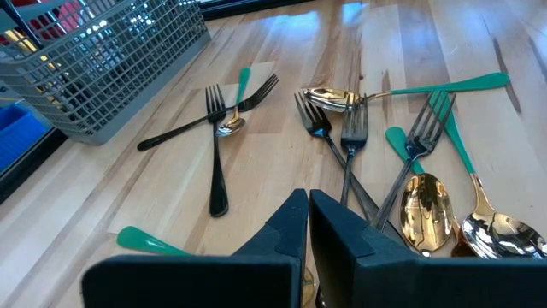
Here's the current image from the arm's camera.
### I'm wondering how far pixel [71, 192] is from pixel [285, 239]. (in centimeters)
approx. 37.1 cm

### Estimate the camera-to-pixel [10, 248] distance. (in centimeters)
approx. 29.7 cm

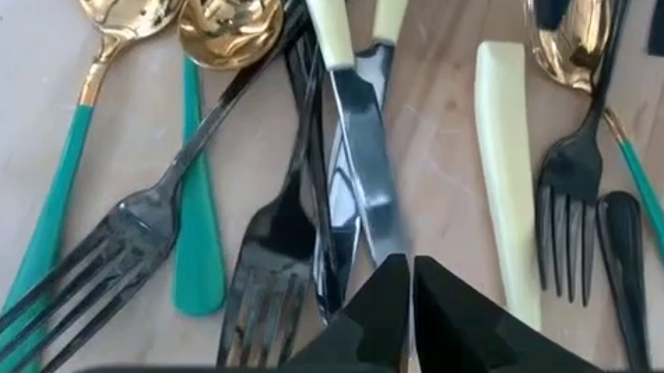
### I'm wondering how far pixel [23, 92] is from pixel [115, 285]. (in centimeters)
approx. 7.4 cm

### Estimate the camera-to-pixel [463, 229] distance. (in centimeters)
approx. 17.1 cm

